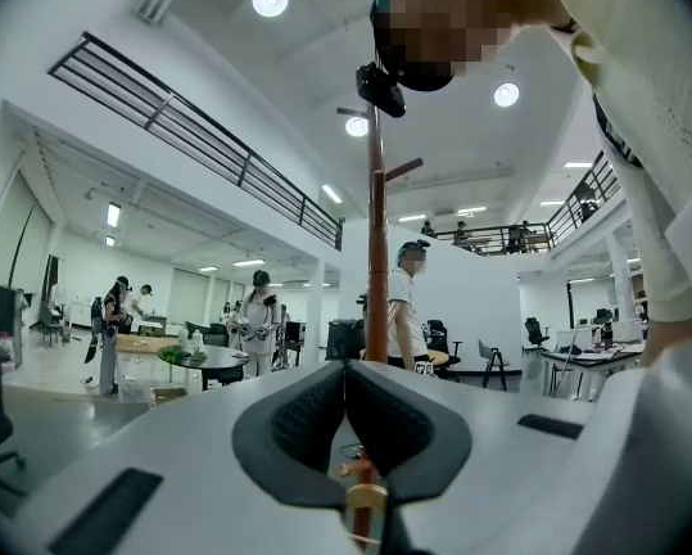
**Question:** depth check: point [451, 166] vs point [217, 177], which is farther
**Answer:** Looks like point [451, 166].

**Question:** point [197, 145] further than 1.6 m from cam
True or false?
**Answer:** true

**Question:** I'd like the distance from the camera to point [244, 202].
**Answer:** Its depth is about 2.95 m.

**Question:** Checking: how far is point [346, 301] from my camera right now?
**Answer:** Depth: 5.39 m.

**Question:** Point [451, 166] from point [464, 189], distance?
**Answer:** Straight line: 1.25 m.

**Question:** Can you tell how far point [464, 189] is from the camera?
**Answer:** Its depth is about 5.76 m.

